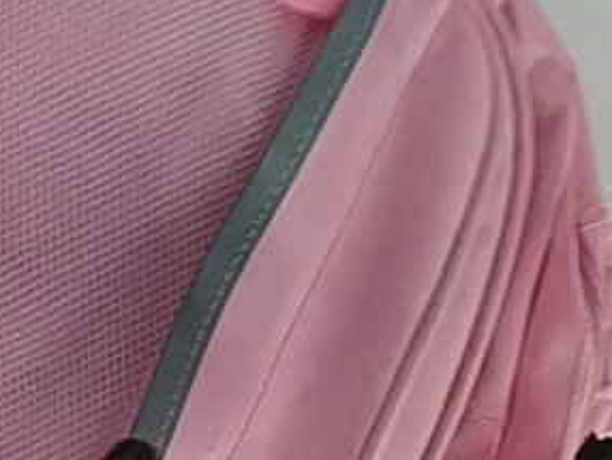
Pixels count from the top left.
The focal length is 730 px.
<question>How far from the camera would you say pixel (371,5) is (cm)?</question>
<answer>Approximately 17.2 cm.</answer>
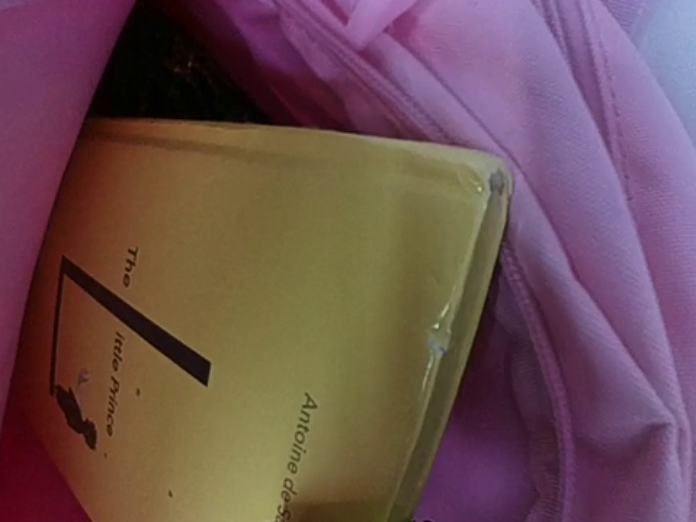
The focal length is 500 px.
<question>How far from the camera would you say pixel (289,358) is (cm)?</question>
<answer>Approximately 9.5 cm.</answer>
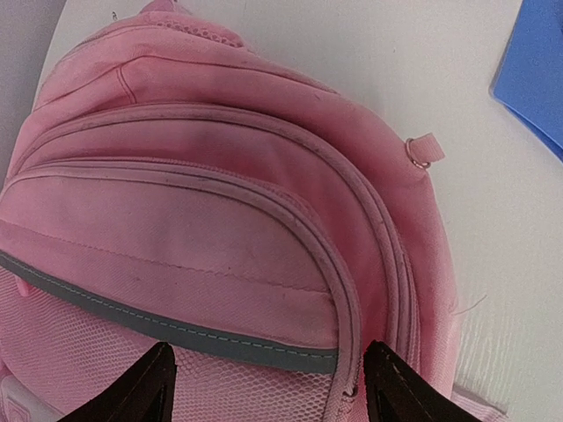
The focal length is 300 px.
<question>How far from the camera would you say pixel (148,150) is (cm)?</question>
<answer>Approximately 12.1 cm.</answer>
